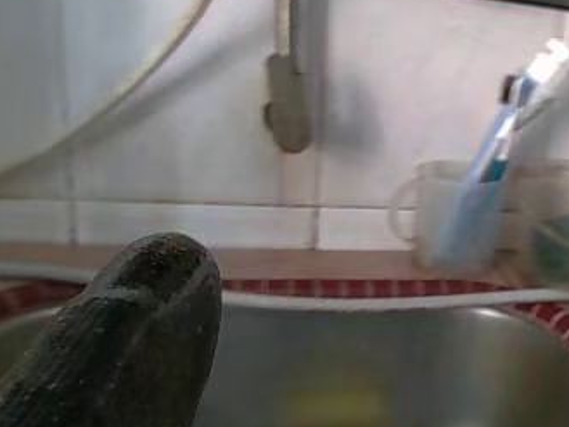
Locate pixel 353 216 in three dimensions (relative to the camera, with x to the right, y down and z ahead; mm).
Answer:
(58, 3, 578)

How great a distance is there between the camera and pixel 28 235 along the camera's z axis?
57.1 cm

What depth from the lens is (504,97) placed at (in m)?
0.468

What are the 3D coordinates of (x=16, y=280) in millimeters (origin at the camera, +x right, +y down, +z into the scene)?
(-180, 46, 507)

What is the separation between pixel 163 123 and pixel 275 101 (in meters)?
0.113

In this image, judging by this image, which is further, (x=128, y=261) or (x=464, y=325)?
(x=464, y=325)

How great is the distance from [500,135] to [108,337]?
17.78 inches

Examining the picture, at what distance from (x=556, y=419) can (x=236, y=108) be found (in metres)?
0.325

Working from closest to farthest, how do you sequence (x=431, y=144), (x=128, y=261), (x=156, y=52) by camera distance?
(x=128, y=261), (x=156, y=52), (x=431, y=144)

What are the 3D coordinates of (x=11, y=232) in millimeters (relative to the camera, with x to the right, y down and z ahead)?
(-206, 15, 569)

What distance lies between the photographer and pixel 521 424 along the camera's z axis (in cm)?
48.7

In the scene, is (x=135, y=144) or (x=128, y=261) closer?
(x=128, y=261)

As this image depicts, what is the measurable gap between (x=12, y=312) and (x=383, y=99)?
0.995 ft

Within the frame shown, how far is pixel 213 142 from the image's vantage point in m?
0.555

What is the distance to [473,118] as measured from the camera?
556 millimetres

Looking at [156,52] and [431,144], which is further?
[431,144]

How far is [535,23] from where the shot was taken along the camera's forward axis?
0.535m

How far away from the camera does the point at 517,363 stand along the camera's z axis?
49.0 cm

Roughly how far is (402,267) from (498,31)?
0.662ft

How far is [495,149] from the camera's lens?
0.494 metres

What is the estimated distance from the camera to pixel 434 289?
0.519 metres

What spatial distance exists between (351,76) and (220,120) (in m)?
0.106

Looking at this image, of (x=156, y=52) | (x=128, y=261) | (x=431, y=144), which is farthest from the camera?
(x=431, y=144)
